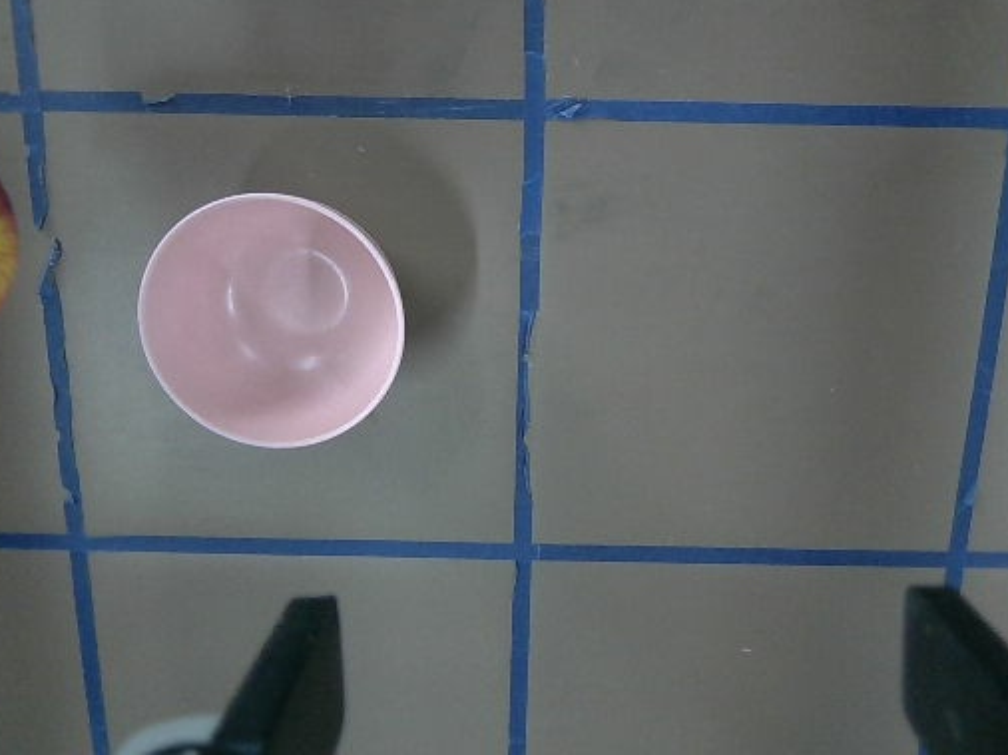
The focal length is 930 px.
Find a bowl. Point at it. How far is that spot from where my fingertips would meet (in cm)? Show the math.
Where the fingertips would meet: pixel (616, 613), depth ≈ 16.0 cm
Bowl: pixel (271, 325), depth ≈ 47.0 cm
Ahead = object depth - fingertip depth = 47.0 - 16.0 = 31.0 cm
Right of the fingertips ≈ -15.1 cm
Down from the fingertips ≈ -3.5 cm
Straight-line distance = sqrt(ahead^2 + right^2 + down^2) = sqrt(31.0^2 + (-15.1)^2 + (-3.5)^2) = 34.7 cm
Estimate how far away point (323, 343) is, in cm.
47.0
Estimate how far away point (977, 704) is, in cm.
12.1
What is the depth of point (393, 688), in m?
0.521
